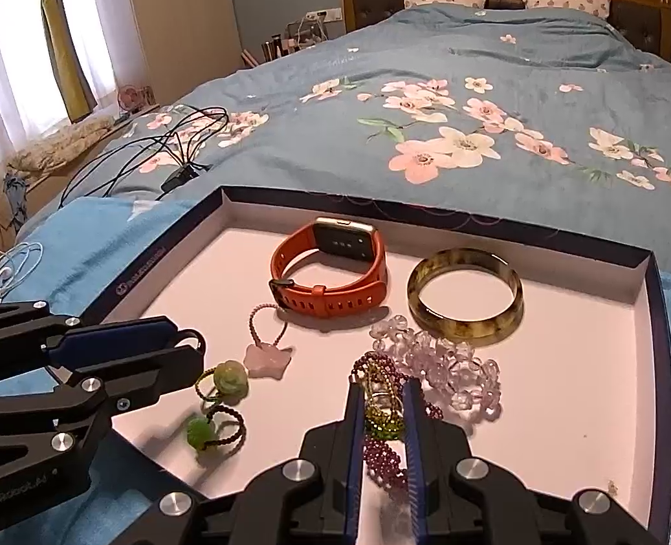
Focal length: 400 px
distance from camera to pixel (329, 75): 88.2 centimetres
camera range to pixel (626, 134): 57.9 centimetres
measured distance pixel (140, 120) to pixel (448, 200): 101.9 centimetres
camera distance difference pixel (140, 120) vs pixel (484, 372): 86.7 centimetres
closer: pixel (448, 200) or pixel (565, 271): Pixel (565, 271)
